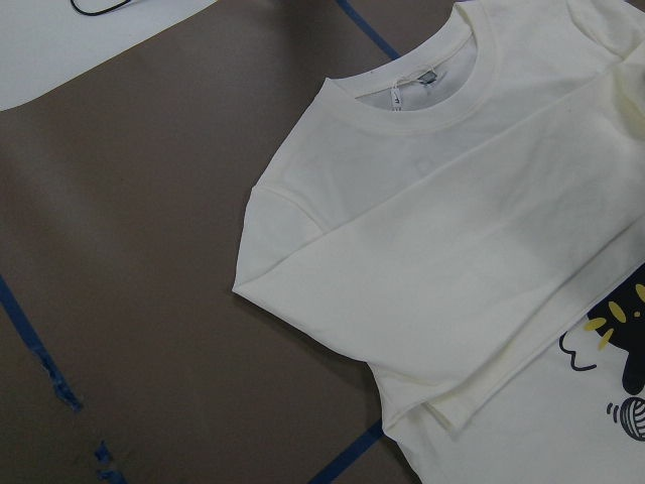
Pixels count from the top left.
From the lens, the spot at [480, 160] is about 16.6 inches away.
The spot at [176, 282] appears at a camera distance of 14.5 inches.
The spot at [185, 431] and the spot at [602, 29] are 21.7 inches apart.
